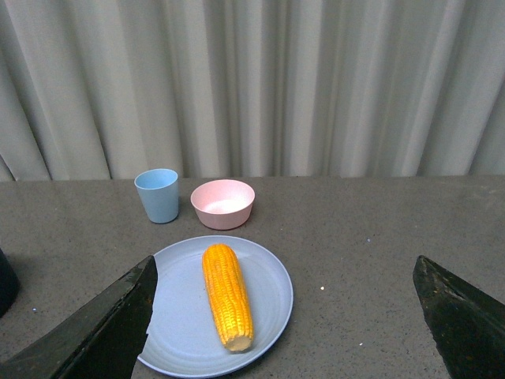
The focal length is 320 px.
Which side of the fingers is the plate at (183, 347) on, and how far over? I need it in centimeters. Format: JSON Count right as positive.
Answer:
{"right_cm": -9.0}
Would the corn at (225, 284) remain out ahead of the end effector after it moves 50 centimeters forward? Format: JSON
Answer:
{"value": false}
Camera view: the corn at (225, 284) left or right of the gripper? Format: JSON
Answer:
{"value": "left"}
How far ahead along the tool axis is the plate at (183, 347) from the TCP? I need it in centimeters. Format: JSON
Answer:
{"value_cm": 14.9}
